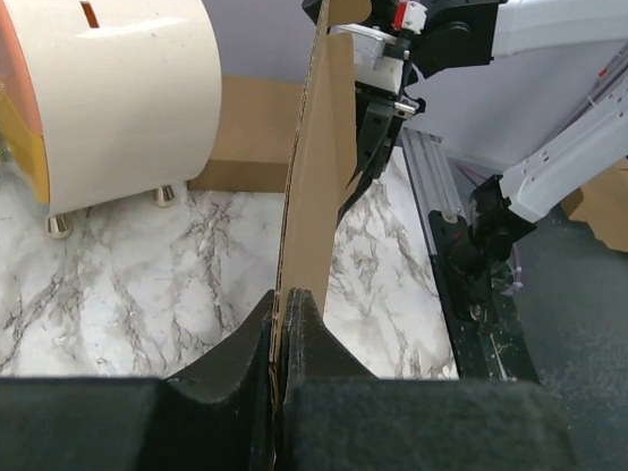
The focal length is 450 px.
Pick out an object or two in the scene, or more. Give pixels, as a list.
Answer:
- sheet (310, 182)

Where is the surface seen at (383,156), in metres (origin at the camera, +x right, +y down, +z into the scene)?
(0.066, -0.075, 0.426)

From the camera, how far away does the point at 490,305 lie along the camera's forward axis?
2.125ft

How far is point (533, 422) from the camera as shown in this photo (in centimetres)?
3.2

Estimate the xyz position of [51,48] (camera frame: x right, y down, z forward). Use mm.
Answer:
(-192, -137, 322)

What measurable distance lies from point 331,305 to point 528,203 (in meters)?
0.273

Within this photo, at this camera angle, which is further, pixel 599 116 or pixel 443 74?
pixel 443 74

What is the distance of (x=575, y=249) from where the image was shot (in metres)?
0.824

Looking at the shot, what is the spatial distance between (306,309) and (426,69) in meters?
0.366

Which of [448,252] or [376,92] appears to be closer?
[376,92]

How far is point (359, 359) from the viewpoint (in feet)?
1.723

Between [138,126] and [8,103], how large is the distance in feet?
0.350

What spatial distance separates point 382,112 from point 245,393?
13.15 inches

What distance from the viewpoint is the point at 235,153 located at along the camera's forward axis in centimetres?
57.1

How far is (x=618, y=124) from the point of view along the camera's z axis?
0.462m

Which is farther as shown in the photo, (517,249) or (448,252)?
(517,249)

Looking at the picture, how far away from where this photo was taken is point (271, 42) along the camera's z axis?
712mm

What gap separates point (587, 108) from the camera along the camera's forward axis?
808mm
